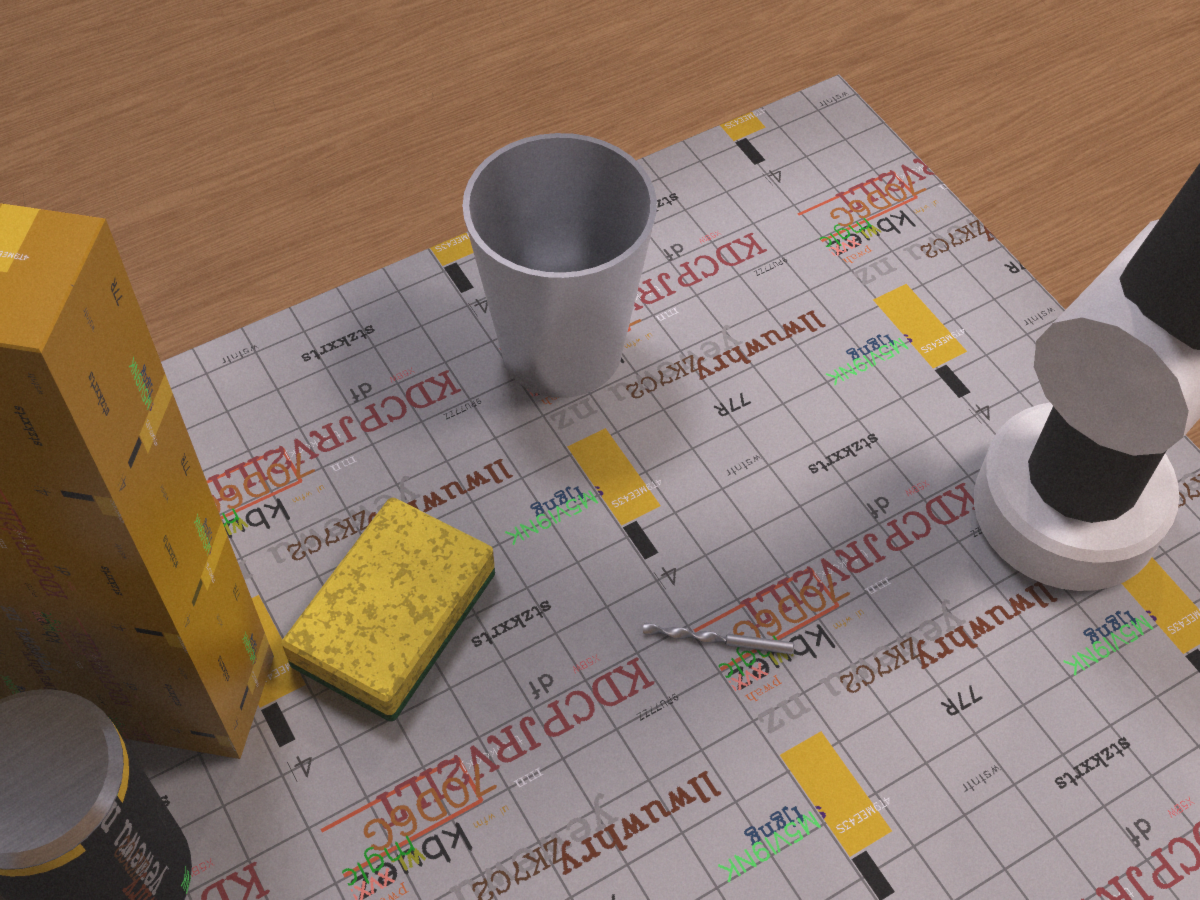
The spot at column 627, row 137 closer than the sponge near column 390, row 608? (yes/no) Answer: no
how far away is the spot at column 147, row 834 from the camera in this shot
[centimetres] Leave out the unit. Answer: 56.5
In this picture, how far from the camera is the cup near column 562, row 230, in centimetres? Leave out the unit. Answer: 76.0
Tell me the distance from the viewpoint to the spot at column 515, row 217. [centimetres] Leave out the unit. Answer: 74.3
